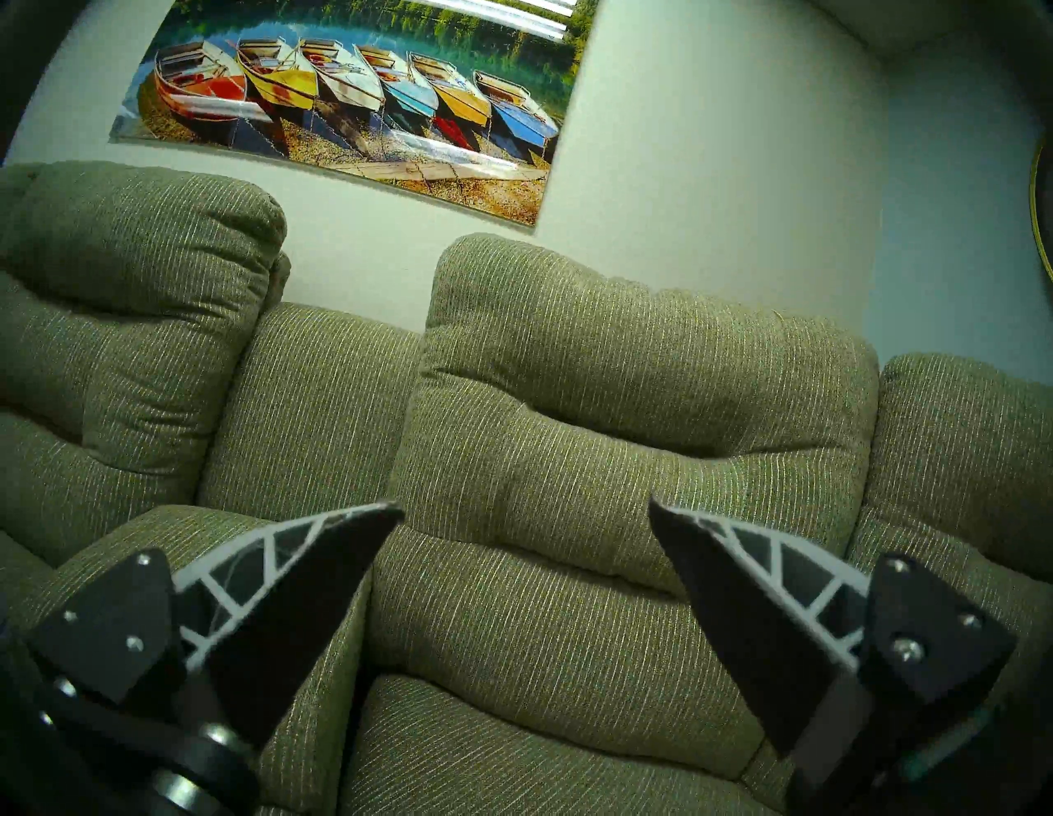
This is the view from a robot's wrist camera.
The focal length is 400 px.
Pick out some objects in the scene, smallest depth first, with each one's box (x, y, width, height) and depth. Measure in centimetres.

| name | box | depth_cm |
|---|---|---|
| green fabric sofa | [0, 163, 1053, 653] | 48.0 |
| boat picture | [153, 42, 94, 79] | 76.5 |
| boat picture | [237, 37, 81, 73] | 80.8 |
| boat picture | [299, 39, 86, 73] | 83.5 |
| boat picture | [359, 45, 80, 76] | 86.5 |
| boat picture | [409, 52, 83, 75] | 89.3 |
| boat picture | [474, 71, 85, 81] | 92.8 |

